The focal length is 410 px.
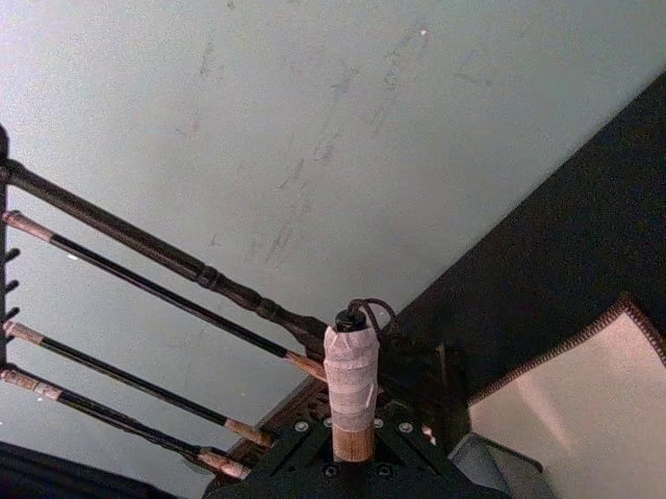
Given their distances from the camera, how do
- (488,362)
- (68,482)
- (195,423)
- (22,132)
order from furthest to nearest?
(68,482)
(195,423)
(22,132)
(488,362)

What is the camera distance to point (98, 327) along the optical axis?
0.58 meters

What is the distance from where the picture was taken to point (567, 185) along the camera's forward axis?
31.4cm

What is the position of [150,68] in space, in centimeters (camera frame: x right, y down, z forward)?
(-14.9, -15.1, 33.6)

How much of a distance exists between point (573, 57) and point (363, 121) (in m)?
0.16

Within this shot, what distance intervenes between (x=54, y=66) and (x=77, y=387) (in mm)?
574

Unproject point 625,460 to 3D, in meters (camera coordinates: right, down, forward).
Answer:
(0.134, 0.096, 0.185)

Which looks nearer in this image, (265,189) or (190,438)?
(265,189)

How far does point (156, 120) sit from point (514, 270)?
33.3 cm

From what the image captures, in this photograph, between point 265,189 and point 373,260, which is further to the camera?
point 373,260

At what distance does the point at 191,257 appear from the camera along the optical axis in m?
0.25

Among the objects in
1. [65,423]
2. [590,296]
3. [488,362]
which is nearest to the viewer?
[590,296]

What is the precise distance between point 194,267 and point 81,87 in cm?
23.5

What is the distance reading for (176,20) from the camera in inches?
12.23

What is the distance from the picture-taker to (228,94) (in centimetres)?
34.2

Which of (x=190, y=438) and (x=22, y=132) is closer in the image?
(x=22, y=132)

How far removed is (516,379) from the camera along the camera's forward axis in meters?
0.26

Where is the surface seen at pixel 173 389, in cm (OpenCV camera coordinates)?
(-25.7, 22.8, 66.5)

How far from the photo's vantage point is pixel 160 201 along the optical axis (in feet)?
1.39

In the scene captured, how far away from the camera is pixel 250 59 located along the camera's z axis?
32.2cm

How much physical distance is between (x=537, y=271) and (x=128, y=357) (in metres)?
0.58

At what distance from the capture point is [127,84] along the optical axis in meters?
0.35

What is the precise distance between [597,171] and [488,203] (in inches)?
3.72
